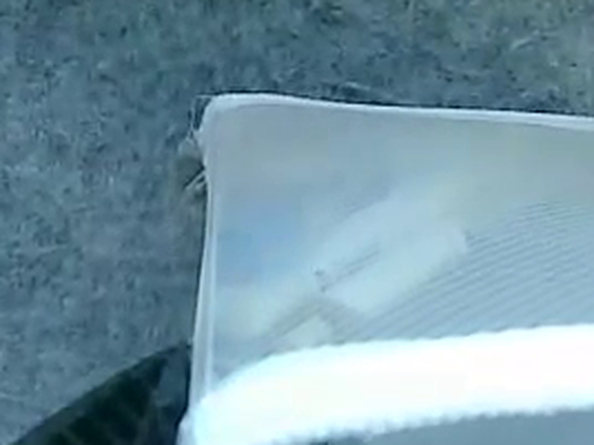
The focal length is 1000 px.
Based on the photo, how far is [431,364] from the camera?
109 mm

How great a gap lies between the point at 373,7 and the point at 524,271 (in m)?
0.091

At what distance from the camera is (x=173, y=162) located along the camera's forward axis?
296 mm

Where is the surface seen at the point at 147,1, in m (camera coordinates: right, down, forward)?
(-0.045, -0.067, 0.299)

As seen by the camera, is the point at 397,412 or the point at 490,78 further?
the point at 490,78

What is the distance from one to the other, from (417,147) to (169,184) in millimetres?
73

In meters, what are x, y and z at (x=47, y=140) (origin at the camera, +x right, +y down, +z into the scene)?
(-0.074, -0.024, 0.293)

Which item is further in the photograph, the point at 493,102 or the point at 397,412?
the point at 493,102

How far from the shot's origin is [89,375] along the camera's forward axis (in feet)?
0.945

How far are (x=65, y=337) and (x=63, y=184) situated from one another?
45 millimetres

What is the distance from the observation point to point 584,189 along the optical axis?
28.3 centimetres

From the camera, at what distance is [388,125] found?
293 millimetres

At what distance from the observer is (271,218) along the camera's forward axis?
0.284m

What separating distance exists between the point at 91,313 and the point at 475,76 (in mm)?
135

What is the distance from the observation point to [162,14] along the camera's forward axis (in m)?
0.299

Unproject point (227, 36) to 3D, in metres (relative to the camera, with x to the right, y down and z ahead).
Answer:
(-0.021, -0.056, 0.300)

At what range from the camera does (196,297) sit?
0.960 feet

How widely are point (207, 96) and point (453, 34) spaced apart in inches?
3.01

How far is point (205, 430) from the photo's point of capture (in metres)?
0.110

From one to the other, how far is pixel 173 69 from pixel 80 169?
41 millimetres
